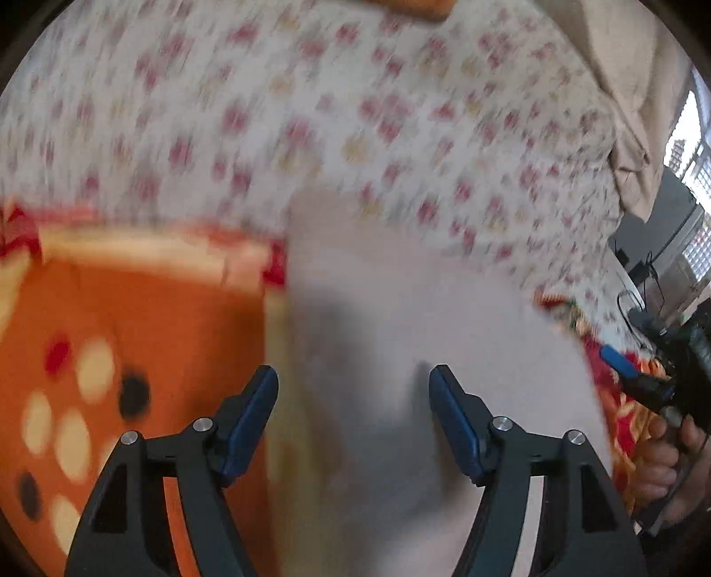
[request] Can you see the orange spotted blanket?
[reply] Yes.
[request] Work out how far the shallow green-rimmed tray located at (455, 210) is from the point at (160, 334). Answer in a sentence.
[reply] I can't answer that: there isn't a shallow green-rimmed tray in the photo.
[request] Where in the image do you see the floral sheet, and how far from the camera (in millimetres)?
[reply] (310, 110), 222 millimeters
